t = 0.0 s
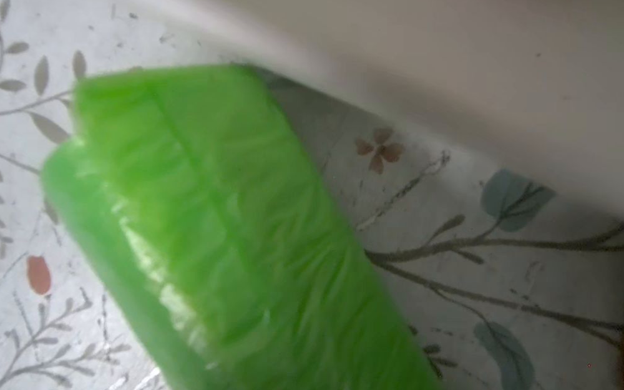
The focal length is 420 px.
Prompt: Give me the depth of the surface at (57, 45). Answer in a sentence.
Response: I'd say 0.113 meters.

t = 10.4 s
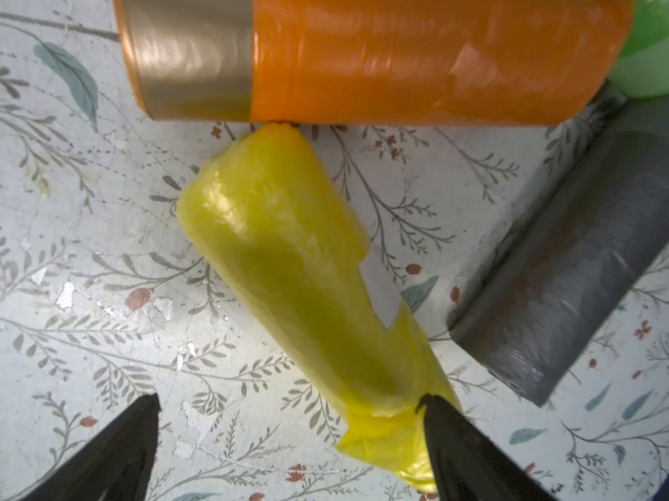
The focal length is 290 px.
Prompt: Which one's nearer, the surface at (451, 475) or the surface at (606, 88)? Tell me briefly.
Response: Should be the surface at (451, 475).

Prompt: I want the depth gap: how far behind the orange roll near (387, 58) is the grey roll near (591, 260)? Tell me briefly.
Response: 0.068 meters farther.

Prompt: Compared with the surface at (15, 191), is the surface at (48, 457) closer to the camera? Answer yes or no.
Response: no

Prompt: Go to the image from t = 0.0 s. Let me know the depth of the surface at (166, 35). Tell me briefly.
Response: 0.109 meters or so.

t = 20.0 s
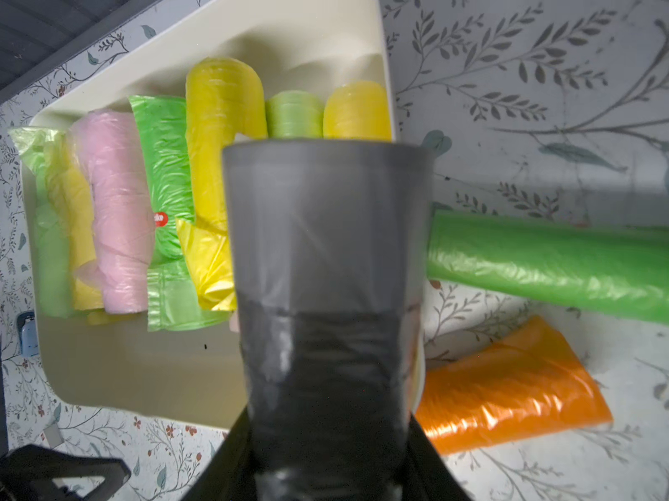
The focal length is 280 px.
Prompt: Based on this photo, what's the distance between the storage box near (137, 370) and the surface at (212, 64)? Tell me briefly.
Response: Around 0.286 meters, point to point.

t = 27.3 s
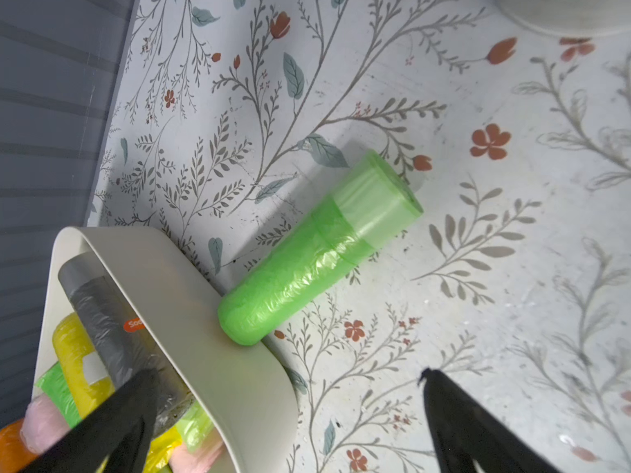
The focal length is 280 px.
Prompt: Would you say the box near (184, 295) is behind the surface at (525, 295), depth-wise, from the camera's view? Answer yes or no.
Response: yes

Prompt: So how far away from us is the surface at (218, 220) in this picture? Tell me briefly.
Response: About 0.236 meters from the camera.

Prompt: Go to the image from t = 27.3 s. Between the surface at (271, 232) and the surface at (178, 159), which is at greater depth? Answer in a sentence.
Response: The surface at (178, 159) lies farther out.

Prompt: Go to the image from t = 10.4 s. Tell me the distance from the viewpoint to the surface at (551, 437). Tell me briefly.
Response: Roughly 0.234 meters from the viewpoint.

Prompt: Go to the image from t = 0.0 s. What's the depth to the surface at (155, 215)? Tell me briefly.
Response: 0.066 meters.

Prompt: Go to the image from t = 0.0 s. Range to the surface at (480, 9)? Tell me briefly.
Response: Estimated at 0.093 meters.

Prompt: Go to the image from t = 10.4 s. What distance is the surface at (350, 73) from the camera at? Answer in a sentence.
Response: I'd estimate 0.079 meters.

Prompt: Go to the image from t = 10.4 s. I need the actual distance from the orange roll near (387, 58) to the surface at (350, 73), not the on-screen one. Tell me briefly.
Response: Just about 0.011 meters.

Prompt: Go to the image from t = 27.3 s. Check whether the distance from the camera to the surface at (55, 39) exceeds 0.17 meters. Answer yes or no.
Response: yes

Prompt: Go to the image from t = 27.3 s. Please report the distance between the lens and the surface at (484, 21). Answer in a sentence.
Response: Its depth is about 0.140 meters.

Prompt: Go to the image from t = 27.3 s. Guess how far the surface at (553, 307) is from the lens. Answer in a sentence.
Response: That's 0.143 meters.

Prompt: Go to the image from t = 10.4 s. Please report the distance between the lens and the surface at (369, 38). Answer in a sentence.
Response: The depth is 0.077 meters.

